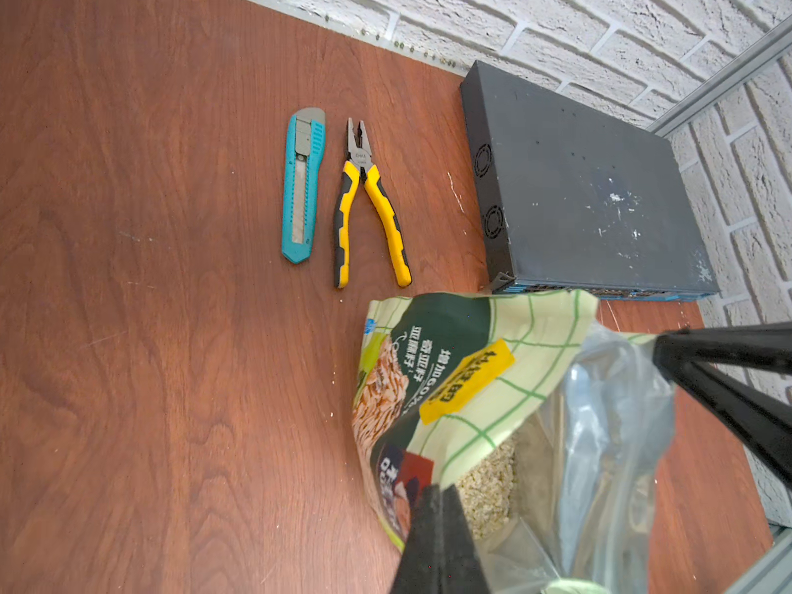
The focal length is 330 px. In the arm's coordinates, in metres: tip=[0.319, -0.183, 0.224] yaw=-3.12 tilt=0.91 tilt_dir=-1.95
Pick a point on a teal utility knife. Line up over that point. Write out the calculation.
Teal utility knife: at (308, 122)
Where the gripper would land: (394, 479)
Error right in the picture ~ -0.052 m
Error up in the picture ~ 0.289 m
Picture right, in the arm's axes = (cos(yaw), sin(yaw)) = (cos(-3.12), sin(-3.12)) = (-1.000, -0.022)
Picture up, in the arm's axes = (-sin(yaw), cos(yaw)) = (0.022, -1.000)
Move = error right * picture right + error up * picture up = -0.052 * (-1.000, -0.022) + 0.289 * (0.022, -1.000) = (0.058, -0.288) m
Target = tip + move = (0.319, -0.183) + (0.058, -0.288) = (0.377, -0.471) m
Distance to move = sqrt(0.058**2 + (-0.288)**2) = 0.294 m
Lined up to begin with (within 0.02 m)? 0.294 >= 0.02, so no
